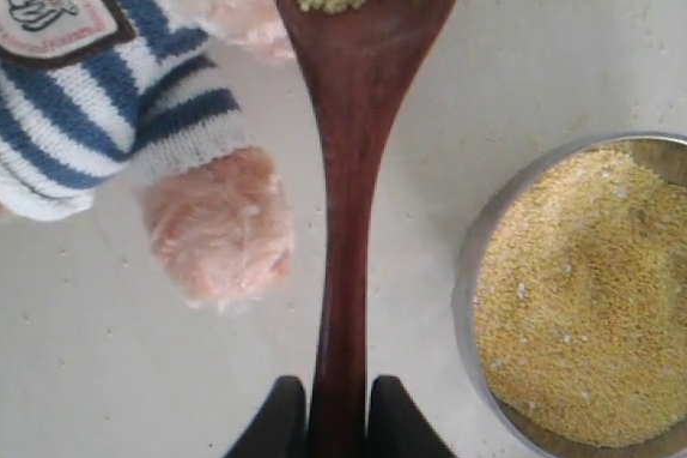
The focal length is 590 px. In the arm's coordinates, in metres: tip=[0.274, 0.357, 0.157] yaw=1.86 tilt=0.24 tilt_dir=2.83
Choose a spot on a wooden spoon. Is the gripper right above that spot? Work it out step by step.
Wooden spoon: pixel (359, 56)
Where the gripper would land: (336, 419)
Gap right in the picture ≈ 0.003 m
Gap up in the picture ≈ 0.071 m
Picture right, in the arm's axes = (cos(yaw), sin(yaw)) = (cos(1.86), sin(1.86)) = (-0.285, 0.958)
Picture up, in the arm's axes = (-sin(yaw), cos(yaw)) = (-0.958, -0.285)
Move = gap right × picture right + gap up × picture up = 0.003 × (-0.285, 0.958) + 0.071 × (-0.958, -0.285) = (-0.069, -0.017) m
Target = tip + move = (0.274, 0.357) + (-0.069, -0.017) = (0.205, 0.340) m
Distance to move = √((-0.069)² + (-0.017)²) = 0.071 m
Lined up (within 0.02 m)? 0.071 ≥ 0.02, so no
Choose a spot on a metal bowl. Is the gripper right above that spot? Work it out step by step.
Metal bowl: pixel (686, 162)
Where the gripper would land: (336, 419)
Gap right in the picture ≈ 0.157 m
Gap up in the picture ≈ 0.055 m
Picture right, in the arm's axes = (cos(yaw), sin(yaw)) = (cos(1.86), sin(1.86)) = (-0.285, 0.958)
Picture up, in the arm's axes = (-sin(yaw), cos(yaw)) = (-0.958, -0.285)
Move = gap right × picture right + gap up × picture up = 0.157 × (-0.285, 0.958) + 0.055 × (-0.958, -0.285) = (-0.097, 0.135) m
Target = tip + move = (0.274, 0.357) + (-0.097, 0.135) = (0.177, 0.492) m
Distance to move = √((-0.097)² + 0.135²) = 0.166 m
Lined up (within 0.02 m)? 0.166 ≥ 0.02, so no
